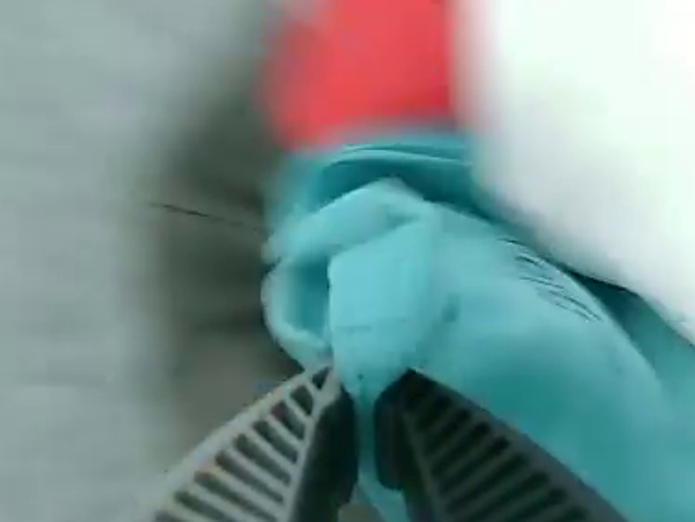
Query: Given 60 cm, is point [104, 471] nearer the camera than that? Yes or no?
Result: Yes
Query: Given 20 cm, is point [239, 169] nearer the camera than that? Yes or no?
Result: No
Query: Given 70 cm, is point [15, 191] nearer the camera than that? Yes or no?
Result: Yes
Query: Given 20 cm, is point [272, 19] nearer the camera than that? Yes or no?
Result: No
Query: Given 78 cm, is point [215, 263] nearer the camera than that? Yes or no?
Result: Yes
